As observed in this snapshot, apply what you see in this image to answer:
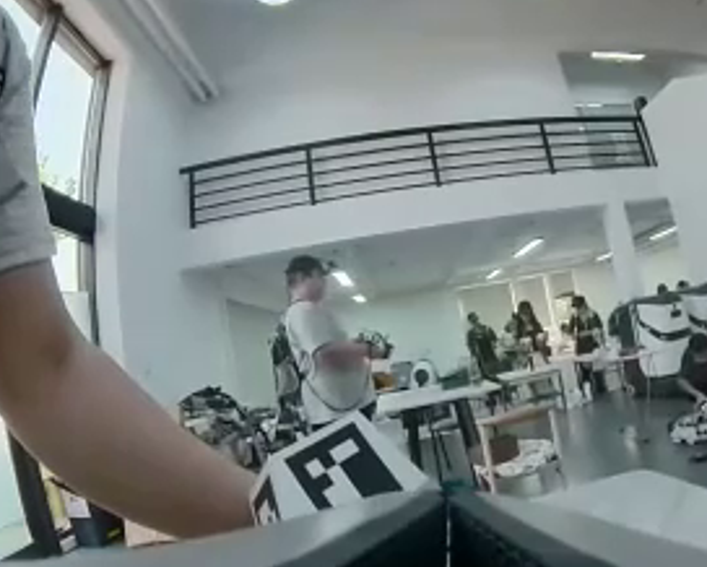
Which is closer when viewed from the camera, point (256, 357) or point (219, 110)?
point (219, 110)

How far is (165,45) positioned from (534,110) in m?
4.271

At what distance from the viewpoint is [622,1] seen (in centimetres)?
392.8

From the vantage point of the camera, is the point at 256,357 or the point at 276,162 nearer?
the point at 276,162

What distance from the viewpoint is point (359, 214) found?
4.405 m

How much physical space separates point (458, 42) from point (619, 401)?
4.627 metres

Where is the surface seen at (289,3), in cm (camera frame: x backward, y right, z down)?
(-450.8, -95.0, -347.3)

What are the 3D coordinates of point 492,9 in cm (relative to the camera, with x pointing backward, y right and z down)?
(-425.2, 158.3, -355.4)

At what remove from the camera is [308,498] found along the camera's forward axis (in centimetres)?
18.9

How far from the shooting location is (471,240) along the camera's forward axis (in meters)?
4.717

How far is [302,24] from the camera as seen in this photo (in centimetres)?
458.7

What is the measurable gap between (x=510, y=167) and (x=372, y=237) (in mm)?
1791

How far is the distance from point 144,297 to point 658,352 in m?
4.994

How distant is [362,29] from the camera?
14.691 ft

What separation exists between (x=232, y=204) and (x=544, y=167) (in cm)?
364.9

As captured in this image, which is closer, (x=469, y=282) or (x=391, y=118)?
(x=391, y=118)

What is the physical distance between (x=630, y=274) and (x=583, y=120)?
6.637 ft

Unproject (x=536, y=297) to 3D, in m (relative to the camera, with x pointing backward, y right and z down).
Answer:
(-5.102, 2.554, 0.191)

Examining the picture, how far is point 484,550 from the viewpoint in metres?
0.077

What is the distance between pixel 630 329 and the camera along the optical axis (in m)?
3.260

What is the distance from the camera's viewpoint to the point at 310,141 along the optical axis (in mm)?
4494
